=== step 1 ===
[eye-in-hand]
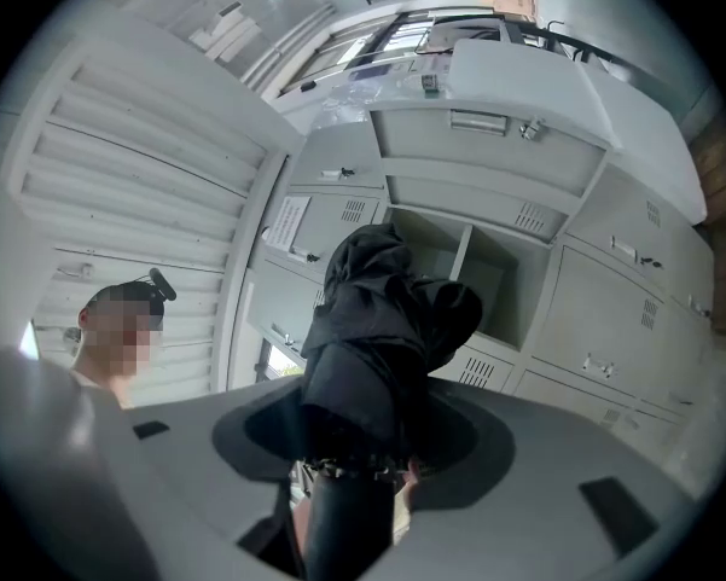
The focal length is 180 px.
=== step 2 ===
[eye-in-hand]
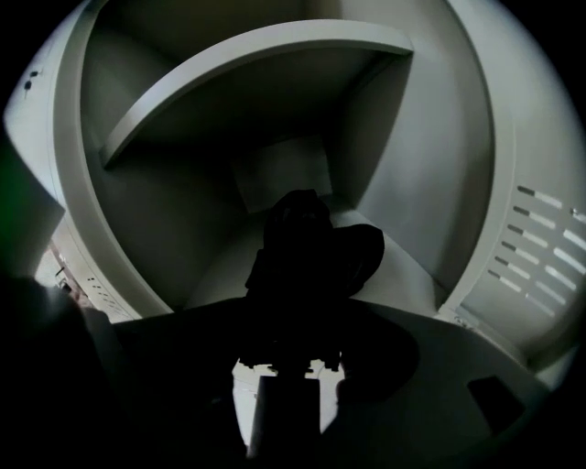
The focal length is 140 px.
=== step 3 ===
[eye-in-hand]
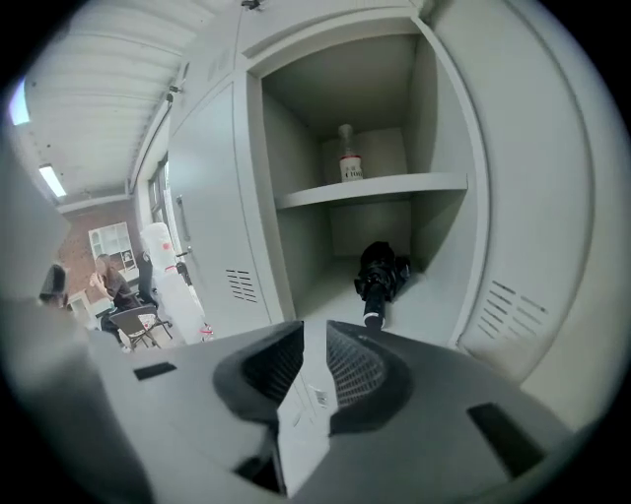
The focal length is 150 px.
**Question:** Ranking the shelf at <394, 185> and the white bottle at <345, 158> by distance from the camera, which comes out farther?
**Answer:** white bottle

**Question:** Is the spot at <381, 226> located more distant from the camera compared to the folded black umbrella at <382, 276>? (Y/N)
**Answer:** Y.

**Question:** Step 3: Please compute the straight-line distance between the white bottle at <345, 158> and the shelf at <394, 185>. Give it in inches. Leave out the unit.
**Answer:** 9.4

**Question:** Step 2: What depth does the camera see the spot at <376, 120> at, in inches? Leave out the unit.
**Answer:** 4.7

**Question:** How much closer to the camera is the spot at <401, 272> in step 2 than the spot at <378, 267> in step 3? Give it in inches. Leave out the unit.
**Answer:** 6.4

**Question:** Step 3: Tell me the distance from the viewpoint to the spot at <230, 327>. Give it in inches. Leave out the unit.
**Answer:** 12.5

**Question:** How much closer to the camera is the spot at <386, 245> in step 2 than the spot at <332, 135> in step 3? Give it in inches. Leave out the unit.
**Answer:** 11.0

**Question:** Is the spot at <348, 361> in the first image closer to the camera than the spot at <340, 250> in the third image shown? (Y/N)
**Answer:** Y.

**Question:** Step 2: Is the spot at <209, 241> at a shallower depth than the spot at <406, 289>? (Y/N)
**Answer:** N.

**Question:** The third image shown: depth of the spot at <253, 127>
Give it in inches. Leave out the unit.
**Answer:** 6.3

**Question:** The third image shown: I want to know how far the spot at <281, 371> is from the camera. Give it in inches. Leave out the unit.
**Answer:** 3.1

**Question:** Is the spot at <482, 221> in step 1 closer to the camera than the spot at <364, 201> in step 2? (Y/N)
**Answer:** N.

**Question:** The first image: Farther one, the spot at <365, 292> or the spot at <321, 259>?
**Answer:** spot at <321, 259>

